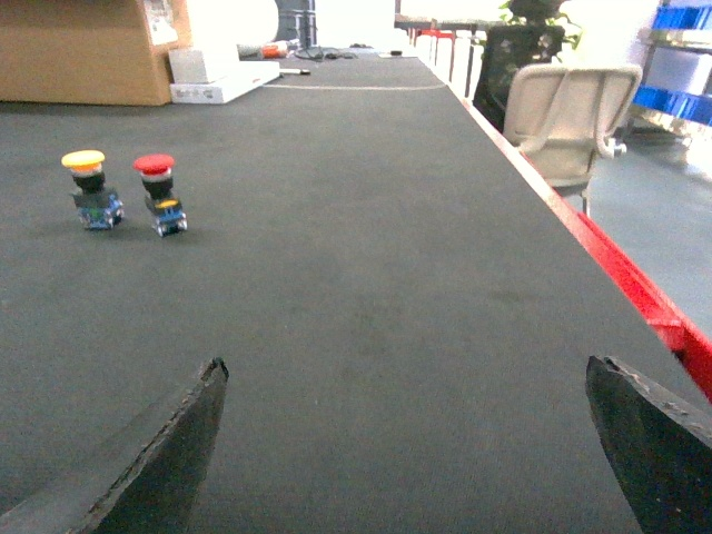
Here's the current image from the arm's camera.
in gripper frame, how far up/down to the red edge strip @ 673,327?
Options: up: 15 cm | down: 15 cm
down: 15 cm
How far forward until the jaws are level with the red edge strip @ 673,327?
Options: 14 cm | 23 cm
23 cm
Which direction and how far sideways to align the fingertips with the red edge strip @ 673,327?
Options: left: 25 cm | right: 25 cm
right: 25 cm
